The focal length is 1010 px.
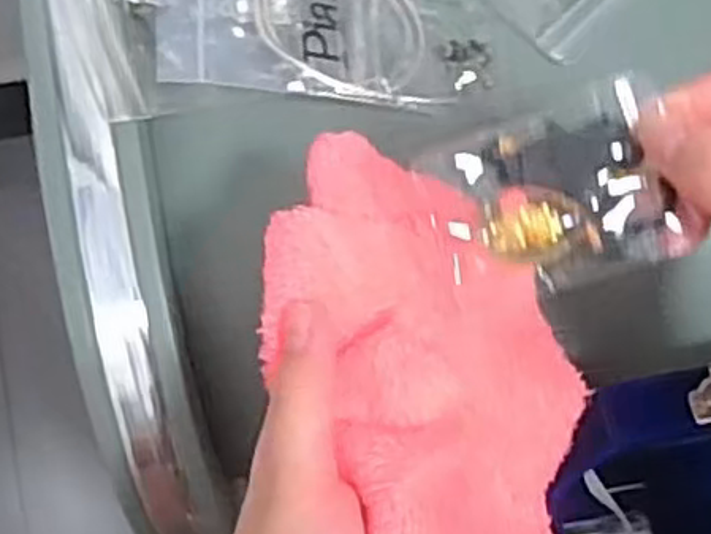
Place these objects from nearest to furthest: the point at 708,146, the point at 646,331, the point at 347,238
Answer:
the point at 708,146 < the point at 347,238 < the point at 646,331

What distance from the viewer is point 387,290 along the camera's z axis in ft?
0.920

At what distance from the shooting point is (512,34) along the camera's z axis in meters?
0.387

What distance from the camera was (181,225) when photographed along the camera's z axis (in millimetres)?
374

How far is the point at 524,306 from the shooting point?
312mm

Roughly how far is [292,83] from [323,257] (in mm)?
107

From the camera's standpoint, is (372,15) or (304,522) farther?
(372,15)

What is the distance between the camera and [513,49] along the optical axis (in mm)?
385

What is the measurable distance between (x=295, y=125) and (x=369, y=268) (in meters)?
0.117

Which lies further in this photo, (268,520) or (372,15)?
(372,15)

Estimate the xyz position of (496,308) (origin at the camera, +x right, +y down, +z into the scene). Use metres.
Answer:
(0.043, 0.012, 0.304)

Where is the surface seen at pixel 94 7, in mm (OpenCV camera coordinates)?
(-90, -89, 361)

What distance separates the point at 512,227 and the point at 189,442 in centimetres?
15.3

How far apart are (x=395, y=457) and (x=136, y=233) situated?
13.3 centimetres

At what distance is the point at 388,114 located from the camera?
377 mm

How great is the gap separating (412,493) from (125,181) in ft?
0.516

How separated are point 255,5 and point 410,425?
0.579 ft

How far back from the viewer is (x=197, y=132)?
377mm

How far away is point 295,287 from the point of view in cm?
28.1

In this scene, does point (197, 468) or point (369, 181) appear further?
point (197, 468)

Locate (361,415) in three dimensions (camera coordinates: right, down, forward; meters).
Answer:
(0.002, 0.041, 0.277)

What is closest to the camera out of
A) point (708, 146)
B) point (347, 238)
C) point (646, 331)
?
point (708, 146)

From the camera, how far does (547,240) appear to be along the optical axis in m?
0.266
